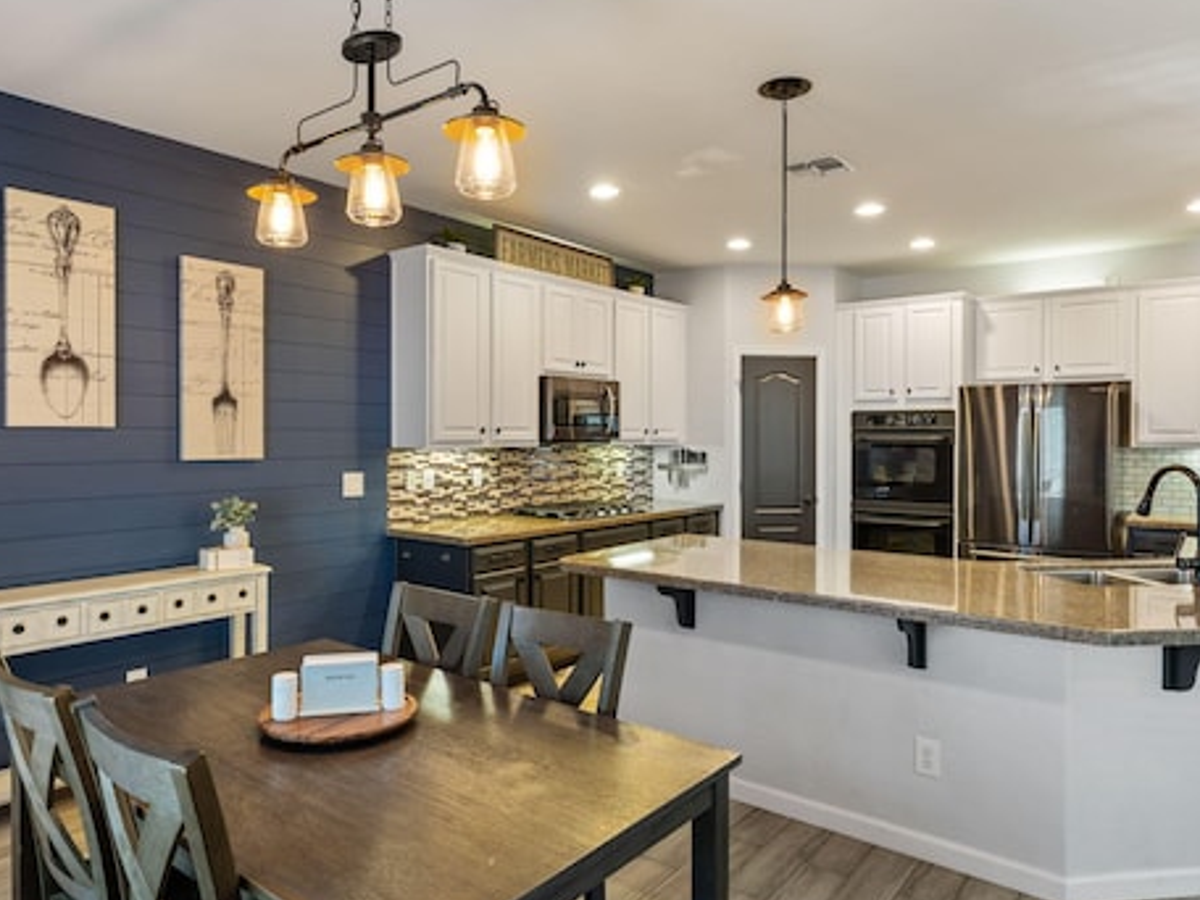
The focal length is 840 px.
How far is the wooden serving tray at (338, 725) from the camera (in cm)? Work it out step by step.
Endpoints: (256, 730), (416, 718)
True size ~ 34.3 cm
Size in pixels = sqrt((416 - 256)**2 + (730 - 718)**2) = 160 px
Distance = focal length * true size / size in pixels = 840 * 34.3 / 160 = 180.1 cm
